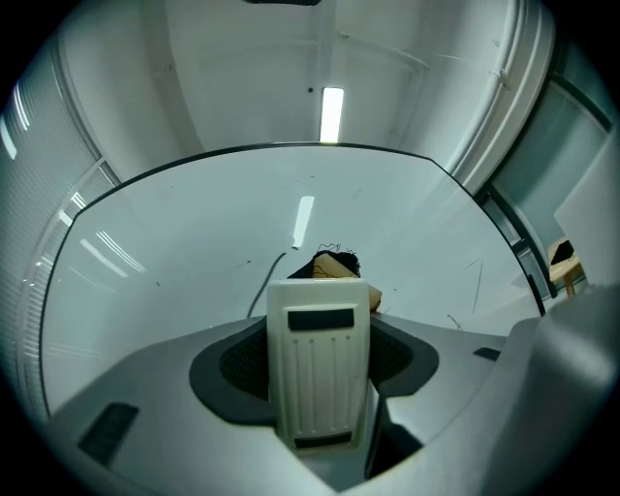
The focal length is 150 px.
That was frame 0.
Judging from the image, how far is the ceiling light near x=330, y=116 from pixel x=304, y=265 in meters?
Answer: 1.571 m.
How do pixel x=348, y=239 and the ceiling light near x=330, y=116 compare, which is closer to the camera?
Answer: Pixel x=348, y=239.
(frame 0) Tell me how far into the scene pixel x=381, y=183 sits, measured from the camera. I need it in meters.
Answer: 0.238 m.
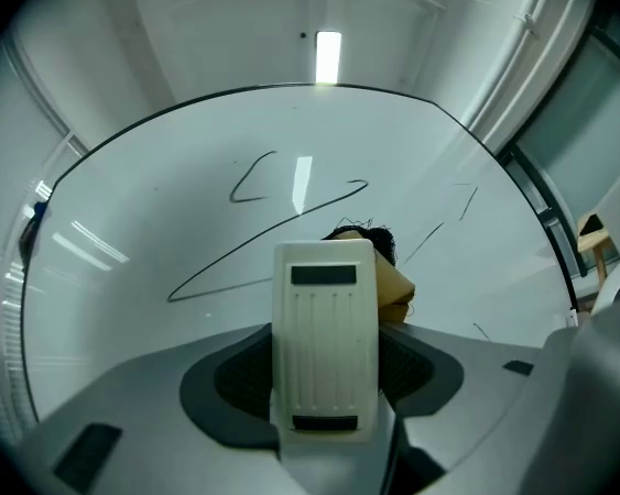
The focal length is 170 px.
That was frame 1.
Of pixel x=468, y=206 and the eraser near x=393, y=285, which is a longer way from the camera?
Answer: Pixel x=468, y=206.
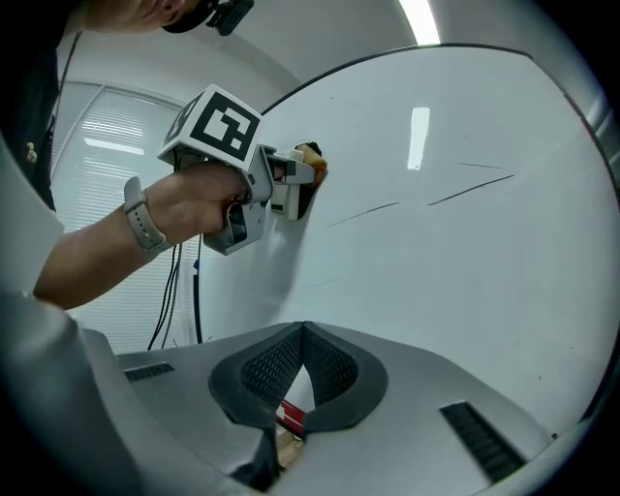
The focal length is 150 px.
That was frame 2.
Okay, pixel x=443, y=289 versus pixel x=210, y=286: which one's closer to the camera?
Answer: Pixel x=443, y=289.
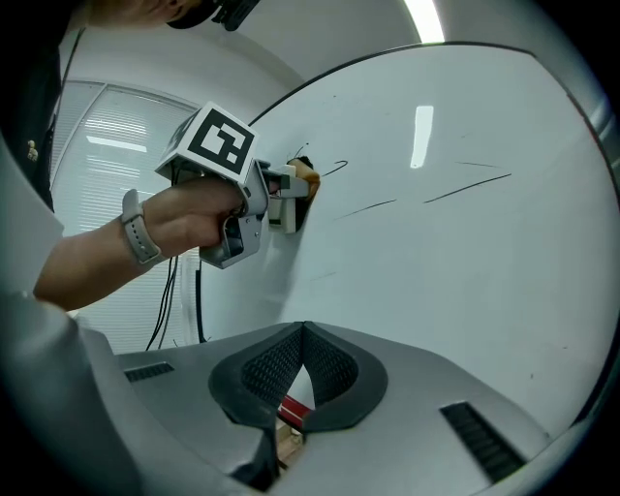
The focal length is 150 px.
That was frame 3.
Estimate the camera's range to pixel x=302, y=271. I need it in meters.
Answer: 0.241 m.
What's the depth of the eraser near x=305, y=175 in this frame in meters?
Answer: 0.226 m.
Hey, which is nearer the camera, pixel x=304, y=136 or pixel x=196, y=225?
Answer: Pixel x=196, y=225.
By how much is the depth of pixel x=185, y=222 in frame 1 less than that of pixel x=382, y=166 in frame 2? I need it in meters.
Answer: 0.041 m.
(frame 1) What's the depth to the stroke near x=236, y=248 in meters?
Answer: 0.128 m.
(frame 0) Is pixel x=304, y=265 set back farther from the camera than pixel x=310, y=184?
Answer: Nope.
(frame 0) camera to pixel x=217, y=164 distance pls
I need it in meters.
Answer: 0.217 m.
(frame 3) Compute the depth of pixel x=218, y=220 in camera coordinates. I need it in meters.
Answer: 0.151 m.
